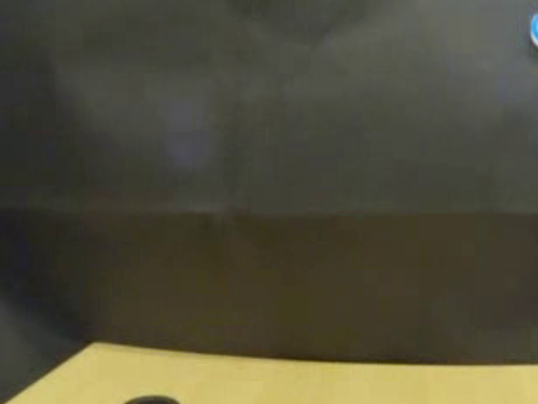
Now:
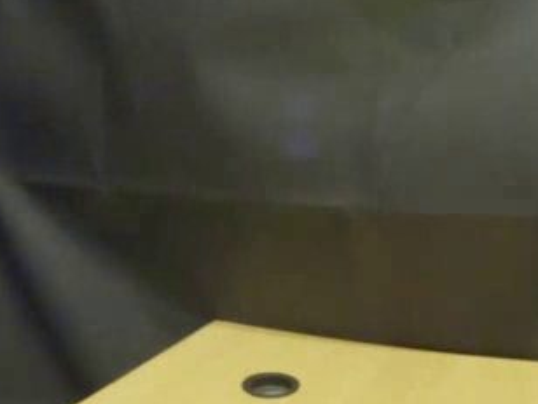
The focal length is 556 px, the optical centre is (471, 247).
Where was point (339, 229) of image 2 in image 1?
[211, 236]
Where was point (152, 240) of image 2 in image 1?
[24, 259]
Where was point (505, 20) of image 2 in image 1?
[383, 4]
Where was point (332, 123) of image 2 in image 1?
[198, 121]
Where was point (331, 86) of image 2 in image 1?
[196, 82]
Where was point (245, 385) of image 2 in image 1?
out of view
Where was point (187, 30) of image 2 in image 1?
[51, 30]
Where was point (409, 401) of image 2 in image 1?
out of view
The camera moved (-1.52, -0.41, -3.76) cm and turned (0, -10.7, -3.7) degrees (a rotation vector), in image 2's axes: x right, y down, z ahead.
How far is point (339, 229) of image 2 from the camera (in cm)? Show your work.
Same point in image 1: (211, 236)
Lens distortion: too large to triangulate
Depth ≈ 59.5 cm
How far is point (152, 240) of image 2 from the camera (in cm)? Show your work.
Same point in image 1: (24, 259)
Lens distortion: too large to triangulate
Depth ≈ 59.9 cm
